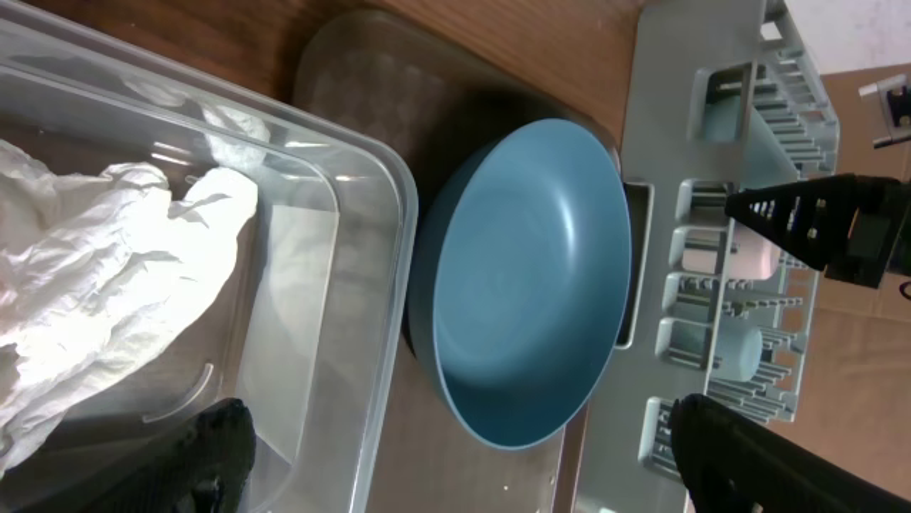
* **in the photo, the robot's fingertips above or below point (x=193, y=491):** above
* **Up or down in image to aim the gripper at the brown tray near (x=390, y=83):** up
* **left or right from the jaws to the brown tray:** left
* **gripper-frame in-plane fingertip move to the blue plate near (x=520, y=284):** right by 4.5 centimeters and down by 9.4 centimeters
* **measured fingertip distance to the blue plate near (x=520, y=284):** 24.7 centimeters
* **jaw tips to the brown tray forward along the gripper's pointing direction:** 18.8 centimeters
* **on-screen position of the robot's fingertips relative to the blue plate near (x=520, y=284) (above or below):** below
